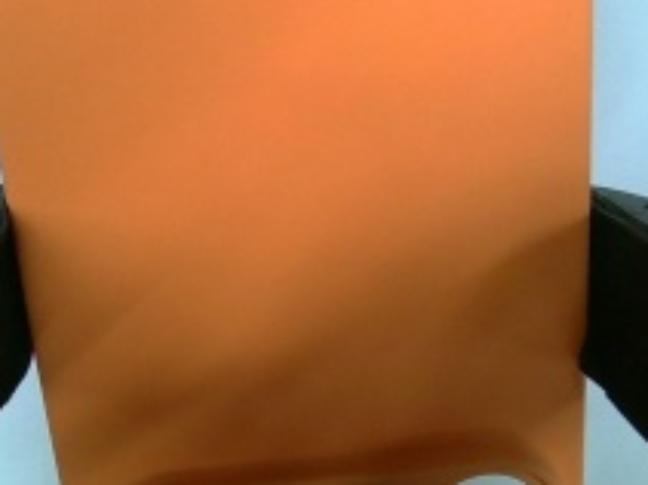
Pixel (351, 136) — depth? 7.7 cm
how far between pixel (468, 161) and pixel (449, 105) 0.7 cm
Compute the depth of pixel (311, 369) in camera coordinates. 8.5 cm
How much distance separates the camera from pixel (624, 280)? 8.2 cm
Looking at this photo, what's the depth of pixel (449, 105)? 7.8 cm
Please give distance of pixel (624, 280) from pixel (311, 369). 3.9 cm
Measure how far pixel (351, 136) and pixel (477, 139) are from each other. 1.5 cm
